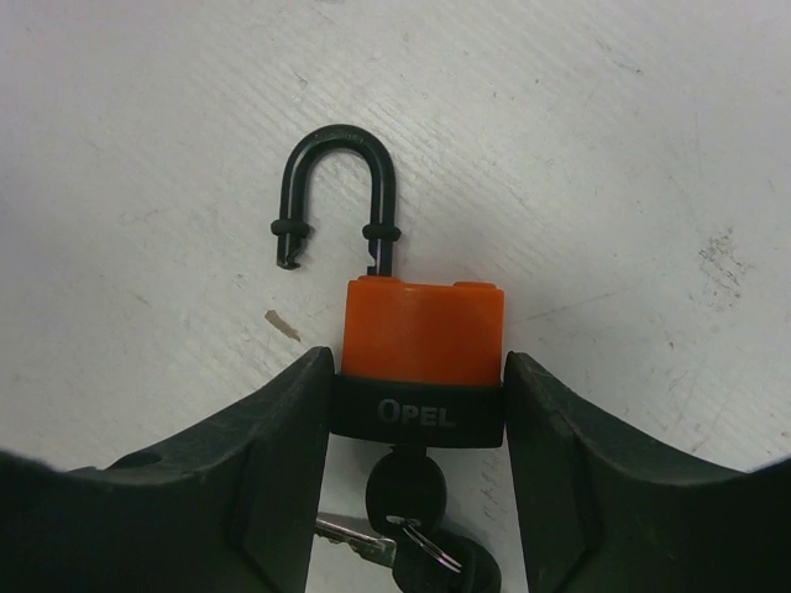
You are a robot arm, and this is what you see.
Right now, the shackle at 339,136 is 6.6 cm from the gripper tips.
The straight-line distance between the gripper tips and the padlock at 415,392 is 1.6 cm.
